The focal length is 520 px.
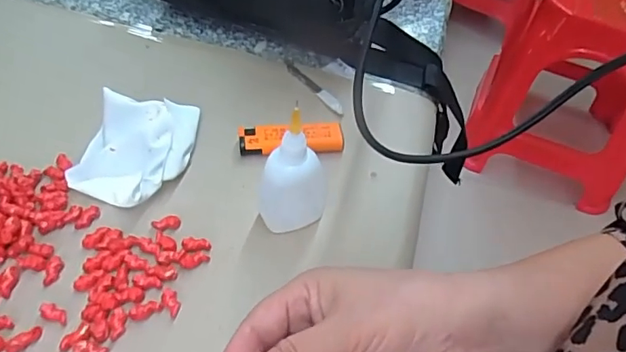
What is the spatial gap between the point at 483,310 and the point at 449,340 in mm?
27

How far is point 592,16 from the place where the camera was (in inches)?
41.78

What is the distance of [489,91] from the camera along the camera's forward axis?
54.74 inches

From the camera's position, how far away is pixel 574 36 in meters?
1.093

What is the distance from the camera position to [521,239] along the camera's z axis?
4.685 ft

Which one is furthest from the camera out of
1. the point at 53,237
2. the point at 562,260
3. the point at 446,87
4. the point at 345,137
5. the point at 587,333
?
the point at 446,87

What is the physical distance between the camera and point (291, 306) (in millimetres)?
267

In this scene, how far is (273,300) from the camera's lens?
271 millimetres

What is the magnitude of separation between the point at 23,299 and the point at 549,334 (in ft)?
0.985

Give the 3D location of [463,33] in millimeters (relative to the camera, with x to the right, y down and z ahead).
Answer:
(534, -504, 1793)

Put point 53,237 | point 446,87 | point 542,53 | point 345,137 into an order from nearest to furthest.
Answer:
1. point 53,237
2. point 345,137
3. point 446,87
4. point 542,53

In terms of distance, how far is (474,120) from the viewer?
141.6 centimetres

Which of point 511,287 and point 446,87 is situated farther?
point 446,87

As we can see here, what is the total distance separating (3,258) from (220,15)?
28.9cm

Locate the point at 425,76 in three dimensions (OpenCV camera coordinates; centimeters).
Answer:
(10.3, -9.1, 46.7)

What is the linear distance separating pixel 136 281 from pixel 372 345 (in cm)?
16.1

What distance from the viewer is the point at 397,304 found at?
24.8 centimetres

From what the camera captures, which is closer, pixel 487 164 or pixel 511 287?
pixel 511 287

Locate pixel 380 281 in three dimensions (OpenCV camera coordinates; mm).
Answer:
(34, 52, 261)

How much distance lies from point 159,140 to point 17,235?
0.347ft

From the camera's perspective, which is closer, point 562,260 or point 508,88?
point 562,260

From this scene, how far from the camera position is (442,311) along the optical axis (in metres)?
0.251

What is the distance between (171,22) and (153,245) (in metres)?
0.261
